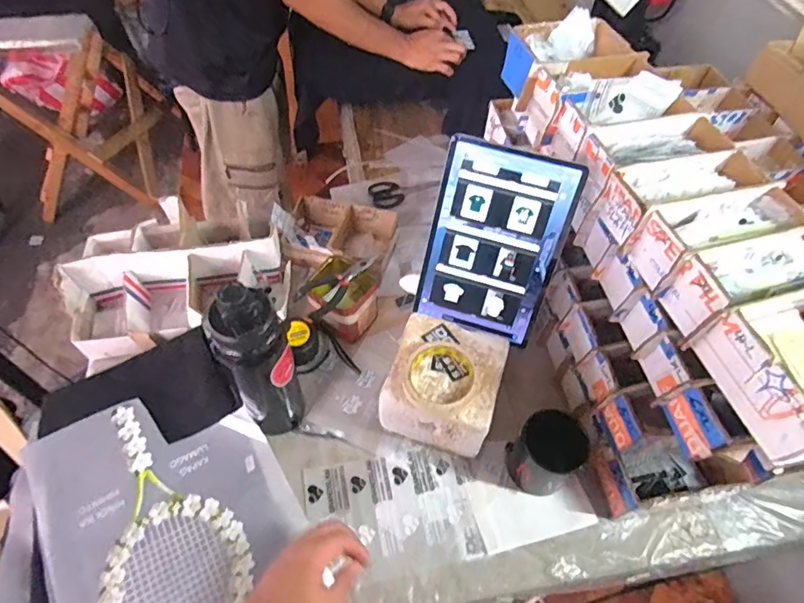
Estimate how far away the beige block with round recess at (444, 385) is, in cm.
66.3
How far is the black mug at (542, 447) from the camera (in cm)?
62.6
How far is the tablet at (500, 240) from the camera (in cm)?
62.2
